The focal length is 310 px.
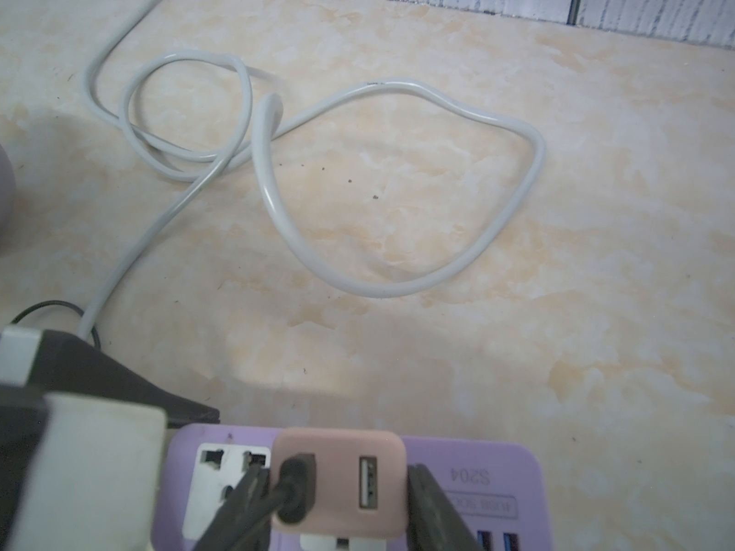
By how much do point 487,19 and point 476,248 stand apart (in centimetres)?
21.2

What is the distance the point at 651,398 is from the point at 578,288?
57mm

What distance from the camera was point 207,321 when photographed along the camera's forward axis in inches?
6.94

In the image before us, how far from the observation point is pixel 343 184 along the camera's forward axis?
0.703 ft

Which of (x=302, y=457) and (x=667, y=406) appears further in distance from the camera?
(x=667, y=406)

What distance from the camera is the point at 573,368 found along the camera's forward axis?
0.167 metres

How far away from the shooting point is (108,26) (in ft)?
0.977

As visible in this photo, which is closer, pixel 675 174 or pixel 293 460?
pixel 293 460

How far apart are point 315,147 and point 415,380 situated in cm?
16.6

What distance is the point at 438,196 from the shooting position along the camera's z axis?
0.686 ft

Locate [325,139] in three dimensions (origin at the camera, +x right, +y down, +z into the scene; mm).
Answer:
(-33, -93, 231)

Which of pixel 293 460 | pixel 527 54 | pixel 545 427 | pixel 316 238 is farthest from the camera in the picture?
pixel 527 54

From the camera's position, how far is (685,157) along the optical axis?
220 millimetres

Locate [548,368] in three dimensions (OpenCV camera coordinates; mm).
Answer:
(92, 45, 167)

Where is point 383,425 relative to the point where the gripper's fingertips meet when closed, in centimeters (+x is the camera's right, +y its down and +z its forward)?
(1.6, 1.7, 6.3)

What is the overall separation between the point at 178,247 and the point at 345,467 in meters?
0.180

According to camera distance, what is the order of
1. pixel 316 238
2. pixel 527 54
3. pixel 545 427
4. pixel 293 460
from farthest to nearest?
pixel 527 54 > pixel 316 238 > pixel 545 427 > pixel 293 460

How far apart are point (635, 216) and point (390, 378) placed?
17.3cm

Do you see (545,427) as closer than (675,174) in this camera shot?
Yes

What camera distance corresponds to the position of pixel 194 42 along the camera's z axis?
282 mm

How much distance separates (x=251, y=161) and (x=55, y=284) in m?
0.153

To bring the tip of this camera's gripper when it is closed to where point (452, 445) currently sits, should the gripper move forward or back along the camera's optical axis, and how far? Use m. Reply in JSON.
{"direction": "forward", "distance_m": 0.026}

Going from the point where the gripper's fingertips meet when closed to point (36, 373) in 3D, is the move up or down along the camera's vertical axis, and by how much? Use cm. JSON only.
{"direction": "up", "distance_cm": 2.6}

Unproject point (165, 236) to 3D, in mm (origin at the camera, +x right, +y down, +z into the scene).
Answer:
(-140, -25, 200)

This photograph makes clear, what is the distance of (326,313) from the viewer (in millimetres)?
178

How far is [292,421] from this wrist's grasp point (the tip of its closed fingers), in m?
0.072

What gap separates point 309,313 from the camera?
0.178 m
